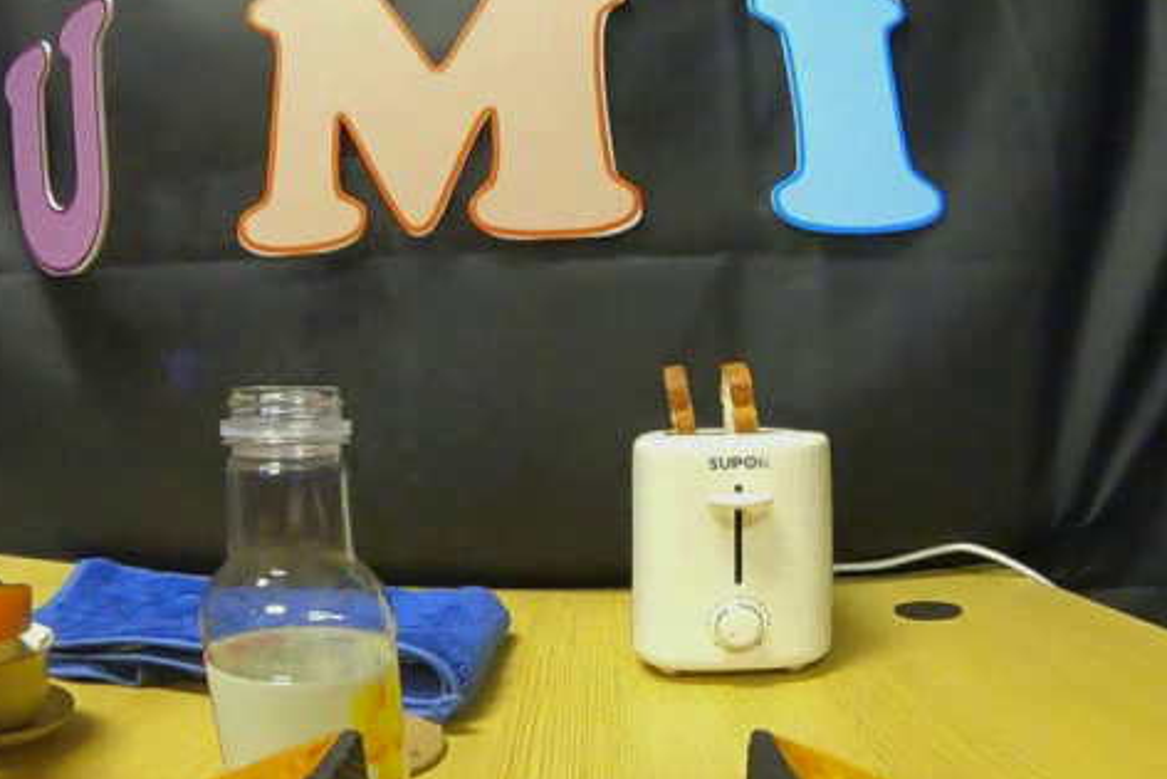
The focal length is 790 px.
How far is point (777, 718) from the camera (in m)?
0.386
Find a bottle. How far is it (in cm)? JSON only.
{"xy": [295, 602], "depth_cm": 21.0}
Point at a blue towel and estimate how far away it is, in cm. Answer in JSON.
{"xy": [132, 607], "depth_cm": 50.0}
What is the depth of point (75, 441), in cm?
70.2
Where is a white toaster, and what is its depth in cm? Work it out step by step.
Position in the image: (725, 483)
Endpoints: (634, 550), (831, 550)
Size in the image = 831 - 634 = 197 px
Real size ~ 11.8 cm
Depth = focal length * real size / size in the image = 790 * 11.8 / 197 = 47.3 cm
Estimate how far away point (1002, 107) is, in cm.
62.9
